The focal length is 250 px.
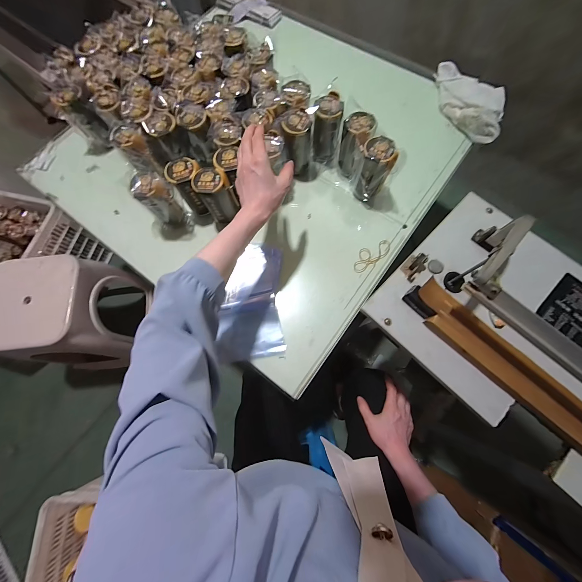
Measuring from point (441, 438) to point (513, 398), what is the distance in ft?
2.122

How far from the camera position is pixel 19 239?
1.027 metres

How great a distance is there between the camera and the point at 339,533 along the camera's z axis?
0.823 ft

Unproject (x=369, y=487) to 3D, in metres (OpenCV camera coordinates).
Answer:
(0.113, 0.282, 0.354)

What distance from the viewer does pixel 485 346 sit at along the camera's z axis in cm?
35.7

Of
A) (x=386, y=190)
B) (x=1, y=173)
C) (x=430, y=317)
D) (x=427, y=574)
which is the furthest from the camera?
(x=1, y=173)

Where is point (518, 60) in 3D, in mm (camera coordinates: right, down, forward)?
(767, -777, 832)

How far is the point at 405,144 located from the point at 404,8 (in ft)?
2.290

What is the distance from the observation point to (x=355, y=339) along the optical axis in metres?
1.078

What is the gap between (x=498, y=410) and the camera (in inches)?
13.88

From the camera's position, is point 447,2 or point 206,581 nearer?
point 206,581

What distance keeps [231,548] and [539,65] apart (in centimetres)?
140.1

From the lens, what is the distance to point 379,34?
40.55 inches

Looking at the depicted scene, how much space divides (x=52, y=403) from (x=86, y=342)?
613 millimetres

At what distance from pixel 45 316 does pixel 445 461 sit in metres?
1.429

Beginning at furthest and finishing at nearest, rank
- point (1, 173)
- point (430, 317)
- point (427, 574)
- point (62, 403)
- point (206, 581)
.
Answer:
1. point (1, 173)
2. point (62, 403)
3. point (430, 317)
4. point (427, 574)
5. point (206, 581)

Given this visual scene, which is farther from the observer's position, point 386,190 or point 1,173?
point 1,173

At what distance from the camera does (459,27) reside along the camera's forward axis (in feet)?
2.831

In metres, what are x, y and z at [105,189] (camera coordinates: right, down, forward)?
(-0.501, -0.276, 0.668)

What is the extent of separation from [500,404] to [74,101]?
1041mm

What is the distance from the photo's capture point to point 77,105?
22.79 inches

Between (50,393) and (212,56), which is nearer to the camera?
(212,56)

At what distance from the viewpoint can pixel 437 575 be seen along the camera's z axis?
254 millimetres
